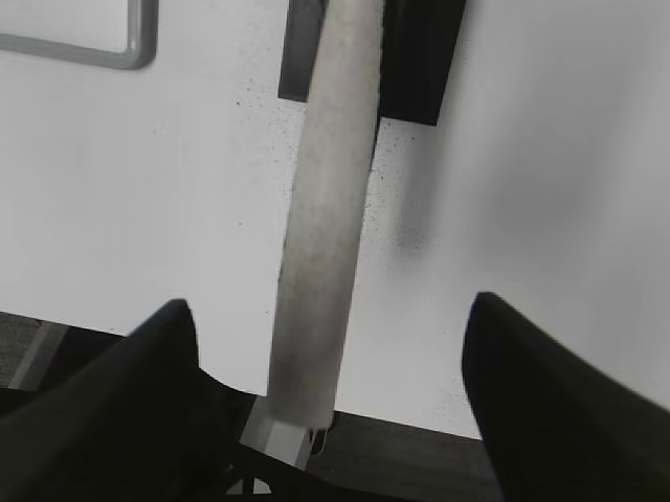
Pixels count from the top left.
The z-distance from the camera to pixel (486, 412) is 4.3 in.
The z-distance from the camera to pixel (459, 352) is 11.7 in.
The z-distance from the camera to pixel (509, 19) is 9.0 in.
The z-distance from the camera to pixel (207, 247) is 11.2 in.
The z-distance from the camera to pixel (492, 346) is 4.1 in.
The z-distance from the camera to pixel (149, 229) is 11.2 in.
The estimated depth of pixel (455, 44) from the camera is 9.1 in.
